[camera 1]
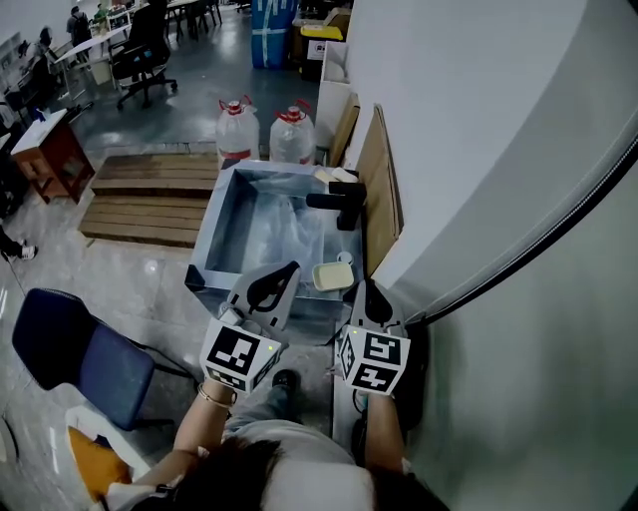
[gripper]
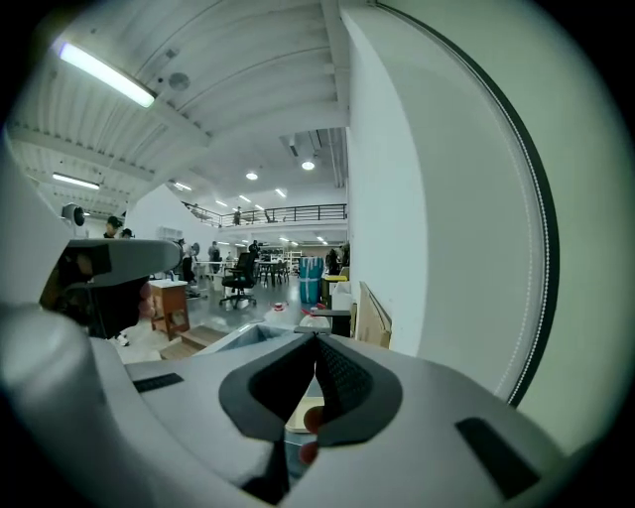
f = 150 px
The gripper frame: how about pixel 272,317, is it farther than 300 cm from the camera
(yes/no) No.
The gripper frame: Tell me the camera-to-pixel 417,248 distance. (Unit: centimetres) Around 15 cm.
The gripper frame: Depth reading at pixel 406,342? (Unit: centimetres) Around 15 cm.
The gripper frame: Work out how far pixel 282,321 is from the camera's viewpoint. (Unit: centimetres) Around 121 cm.
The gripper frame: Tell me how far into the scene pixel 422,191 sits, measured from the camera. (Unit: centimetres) Around 13 cm.
